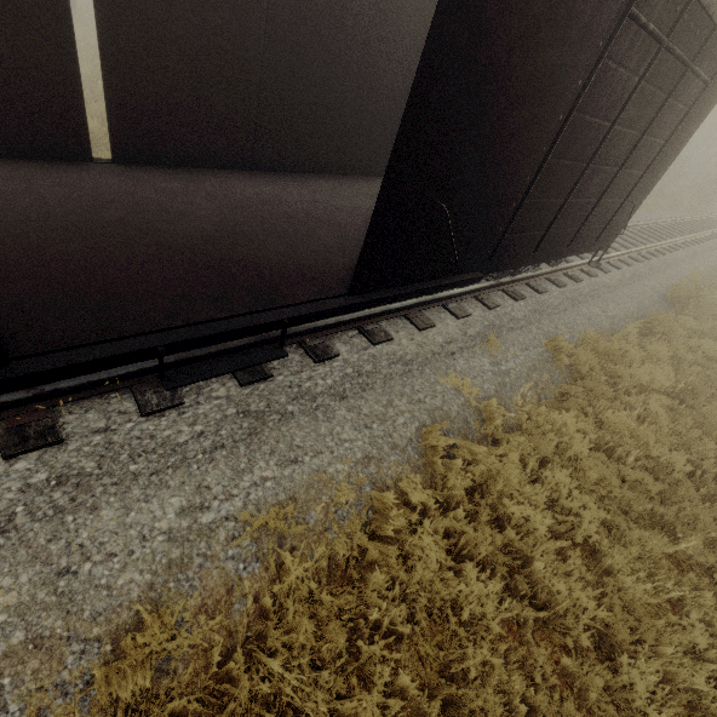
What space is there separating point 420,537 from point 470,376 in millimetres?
2799

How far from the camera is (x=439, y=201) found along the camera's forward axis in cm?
391

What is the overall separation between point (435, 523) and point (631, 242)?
15759mm

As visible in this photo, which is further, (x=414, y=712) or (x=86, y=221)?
(x=86, y=221)

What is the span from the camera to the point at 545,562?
14.1 ft

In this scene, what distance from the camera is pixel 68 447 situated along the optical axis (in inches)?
132

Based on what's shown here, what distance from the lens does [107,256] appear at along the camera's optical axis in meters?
3.43

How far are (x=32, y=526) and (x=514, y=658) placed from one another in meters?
4.15

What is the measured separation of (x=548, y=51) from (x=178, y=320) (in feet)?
13.2

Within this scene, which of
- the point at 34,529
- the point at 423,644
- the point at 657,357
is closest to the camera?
the point at 34,529

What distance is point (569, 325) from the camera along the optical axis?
8453mm

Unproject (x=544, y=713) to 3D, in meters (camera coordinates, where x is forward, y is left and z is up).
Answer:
(3.27, -1.54, -2.95)

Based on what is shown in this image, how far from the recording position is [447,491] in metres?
4.76

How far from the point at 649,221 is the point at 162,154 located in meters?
23.6

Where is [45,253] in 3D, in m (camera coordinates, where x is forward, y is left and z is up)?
(3.23, 2.64, 0.88)

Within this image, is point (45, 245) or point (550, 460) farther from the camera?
point (550, 460)

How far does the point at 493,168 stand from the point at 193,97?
3911 mm

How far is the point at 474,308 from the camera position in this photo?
7.47 metres

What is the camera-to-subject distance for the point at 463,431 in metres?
5.32

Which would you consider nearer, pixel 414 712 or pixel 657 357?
pixel 414 712

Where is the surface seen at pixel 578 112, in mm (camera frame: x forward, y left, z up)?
(4507, -2549, 2863)

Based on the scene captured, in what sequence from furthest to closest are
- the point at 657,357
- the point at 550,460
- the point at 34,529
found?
1. the point at 657,357
2. the point at 550,460
3. the point at 34,529

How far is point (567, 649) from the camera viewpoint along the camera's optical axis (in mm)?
3971
